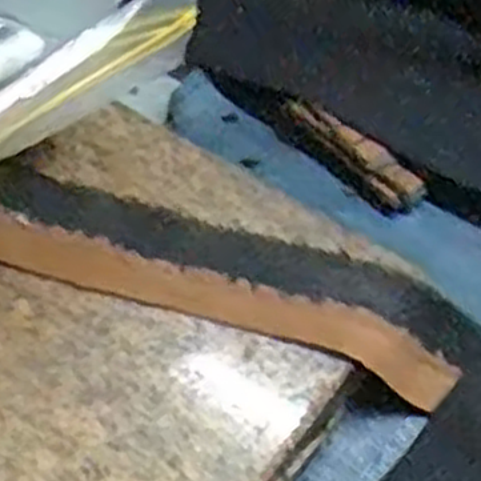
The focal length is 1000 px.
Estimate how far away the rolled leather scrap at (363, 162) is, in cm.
44.5
